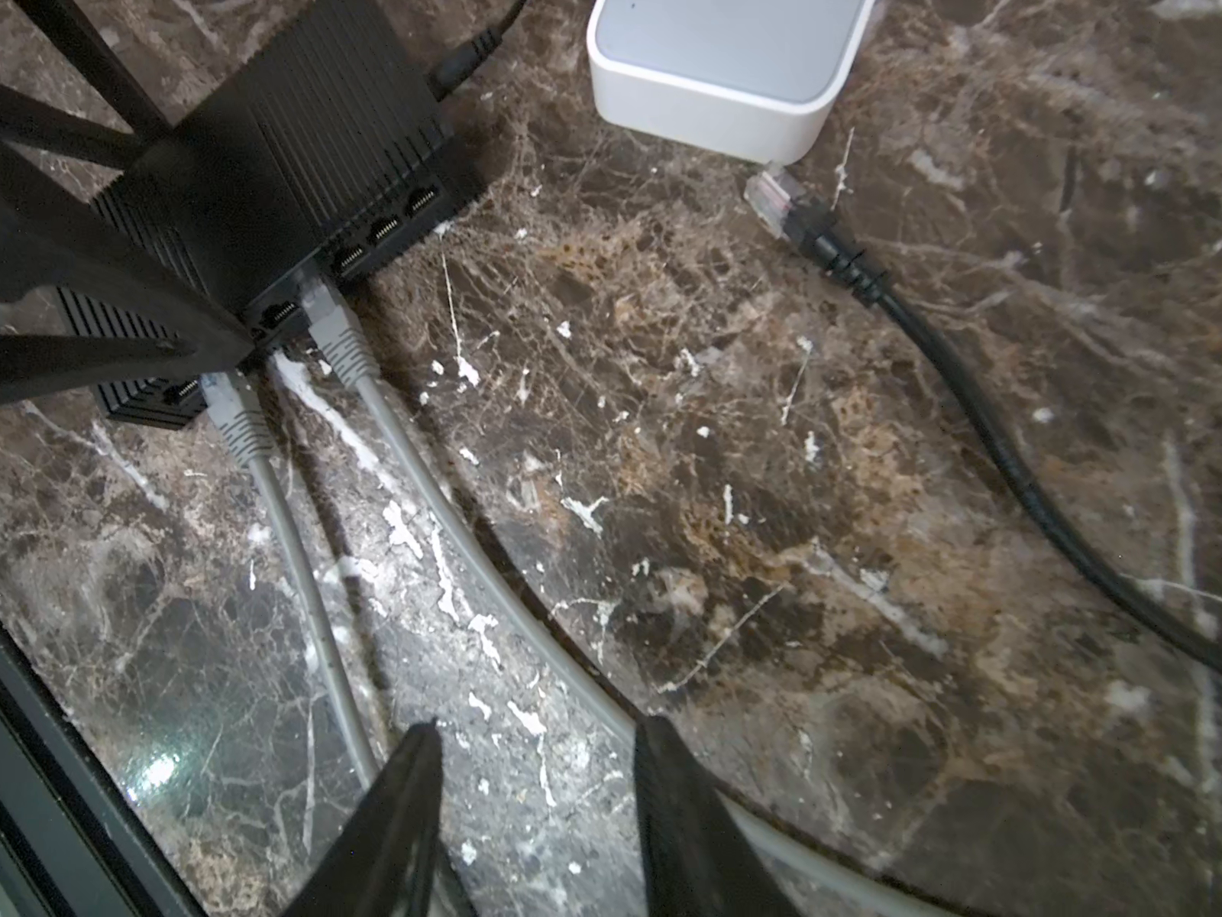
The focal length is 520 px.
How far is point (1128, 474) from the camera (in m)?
0.130
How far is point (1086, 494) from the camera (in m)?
0.132
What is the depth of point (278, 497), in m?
0.173
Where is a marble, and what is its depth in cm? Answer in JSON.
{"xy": [680, 476], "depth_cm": 15.2}
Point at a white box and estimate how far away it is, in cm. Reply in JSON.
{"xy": [719, 79], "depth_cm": 13.7}
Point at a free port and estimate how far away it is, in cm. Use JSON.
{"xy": [386, 229], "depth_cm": 16.0}
